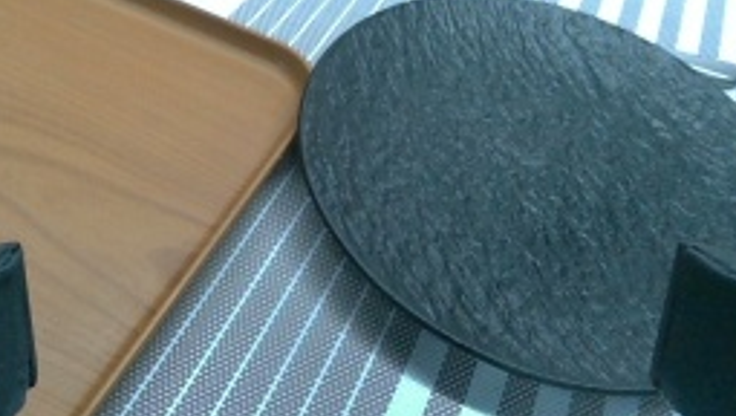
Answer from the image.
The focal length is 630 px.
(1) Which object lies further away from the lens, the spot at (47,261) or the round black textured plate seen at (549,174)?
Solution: the round black textured plate seen at (549,174)
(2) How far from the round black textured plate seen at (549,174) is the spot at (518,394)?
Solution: about 9.8 centimetres
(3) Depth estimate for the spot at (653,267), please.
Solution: about 26.2 centimetres
